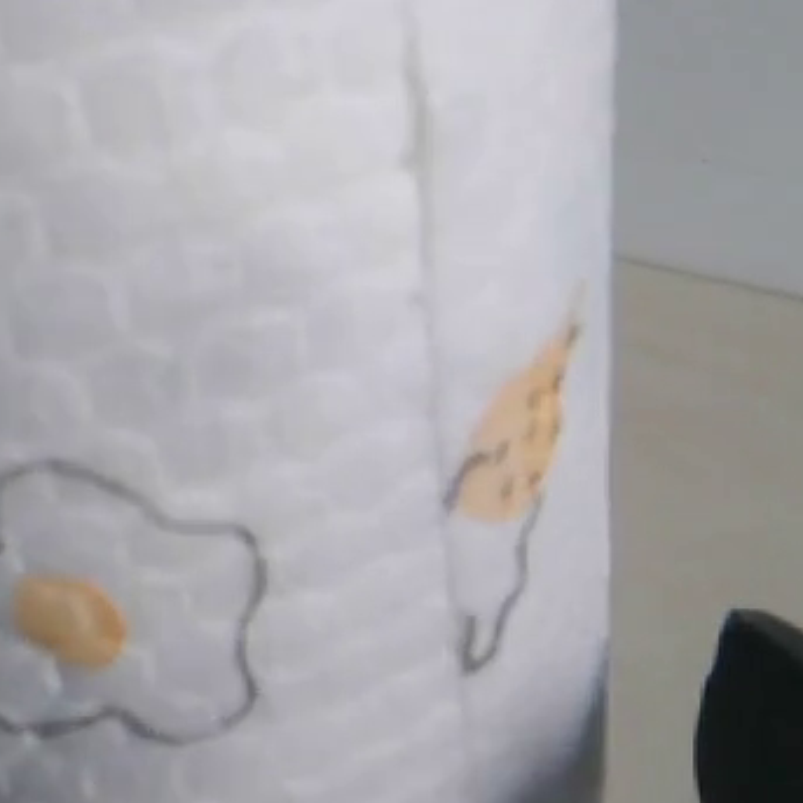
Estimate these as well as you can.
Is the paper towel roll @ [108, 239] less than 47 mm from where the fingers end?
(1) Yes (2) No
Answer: 2
